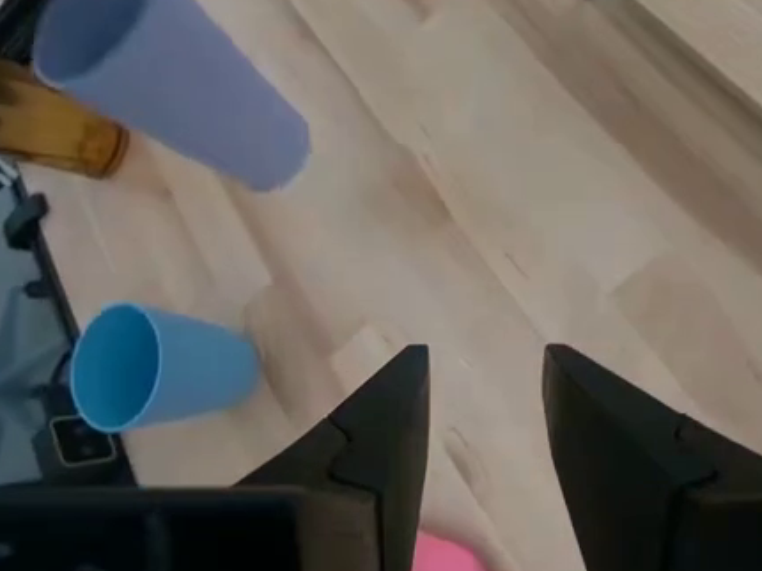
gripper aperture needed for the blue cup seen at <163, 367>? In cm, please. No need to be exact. 7
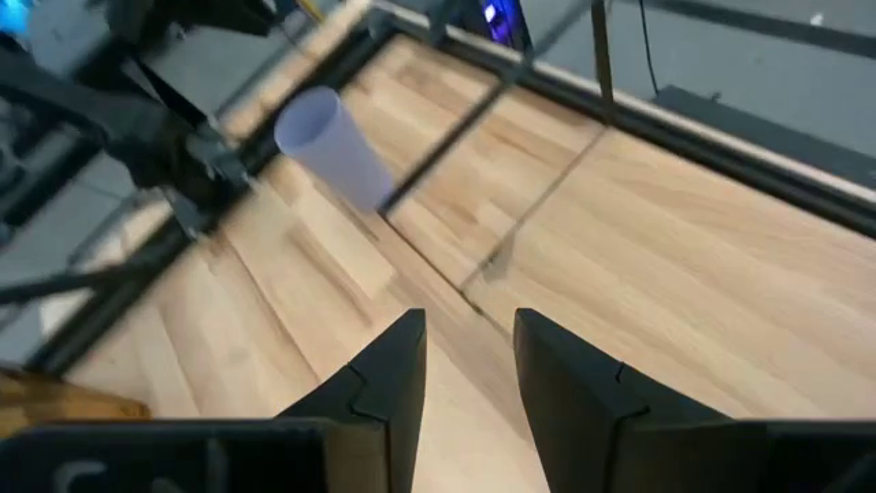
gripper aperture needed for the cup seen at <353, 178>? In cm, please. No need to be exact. 6
